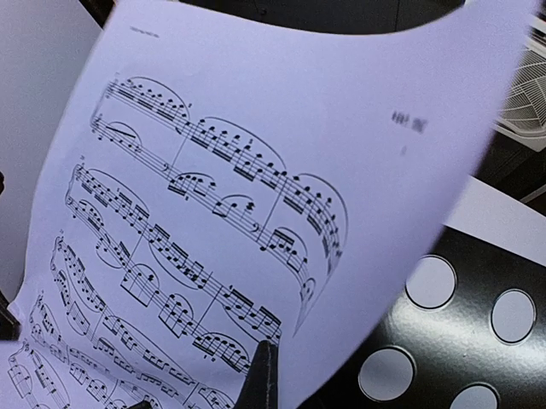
the desk near (x=444, y=341) range from camera:
95mm
the spot at pixel (x=198, y=332) z distance from camera:
108mm
closer to viewer the spot at pixel (x=240, y=360) vs the spot at pixel (x=527, y=166):
the spot at pixel (x=240, y=360)
the spot at pixel (x=110, y=369) depth (from camera):
118mm
the sheet near (x=214, y=170) z distance from camera:
121mm
the spot at pixel (x=392, y=13) or the spot at pixel (x=356, y=377) farther away:
the spot at pixel (x=392, y=13)
